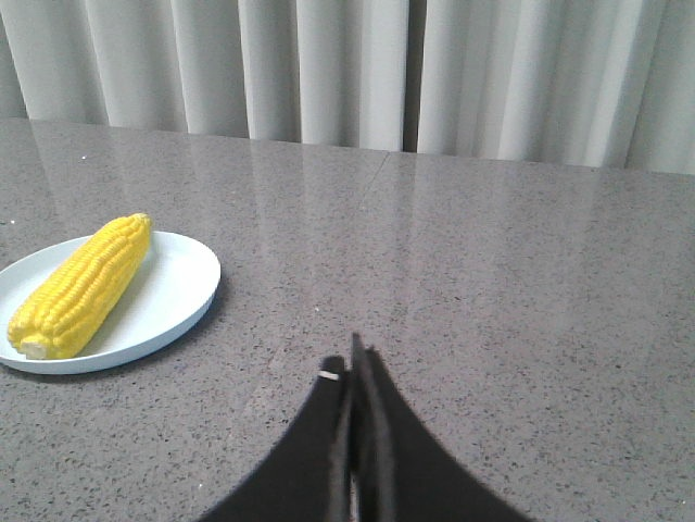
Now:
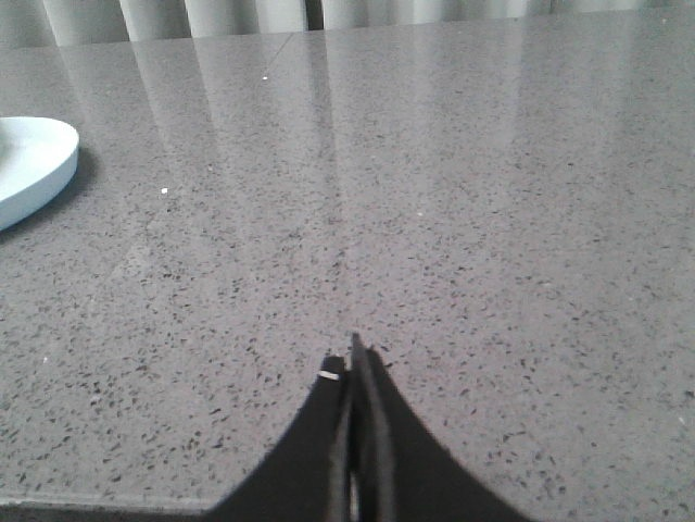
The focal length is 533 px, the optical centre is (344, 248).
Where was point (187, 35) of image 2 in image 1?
[297, 138]
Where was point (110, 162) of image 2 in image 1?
[238, 286]
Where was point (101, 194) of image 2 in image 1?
[232, 321]
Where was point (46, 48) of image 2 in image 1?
[179, 134]
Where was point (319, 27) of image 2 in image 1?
[413, 150]
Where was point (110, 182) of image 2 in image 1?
[239, 309]
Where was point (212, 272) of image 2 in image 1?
hidden
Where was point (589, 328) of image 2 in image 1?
out of view
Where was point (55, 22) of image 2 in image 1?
[191, 115]
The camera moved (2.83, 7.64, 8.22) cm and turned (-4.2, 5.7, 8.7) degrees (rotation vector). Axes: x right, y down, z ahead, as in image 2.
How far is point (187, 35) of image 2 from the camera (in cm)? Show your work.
Match in image 1: (297, 138)
Lens distortion: small
Without the rotation = (297, 138) rotated by (4.2, -5.7, -8.7) degrees = (222, 107)
Shift in y = 107 - 35 = 72 px
Pixels from centre = 107 - 248 = -141 px
Depth = (focal length × move down - pixels from centre × move ahead) / shift = (533 × 7.64 - (-141) × 8.22) / 72 = (4072.12 - (-1159.02)) / 72 = 5231.14 / 72 = 72.7 cm
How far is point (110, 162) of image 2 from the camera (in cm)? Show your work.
Match in image 1: (238, 286)
Lens distortion: small
Without the rotation = (238, 286) rotated by (4.2, -5.7, -8.7) degrees = (186, 267)
Shift in y = 267 - 162 = 105 px
Pixels from centre = 267 - 248 = 19 px
Depth = (focal length × move down - pixels from centre × move ahead) / shift = (533 × 7.64 - 19 × 8.22) / 105 = (4072.12 - 156.18) / 105 = 3915.94 / 105 = 37.3 cm
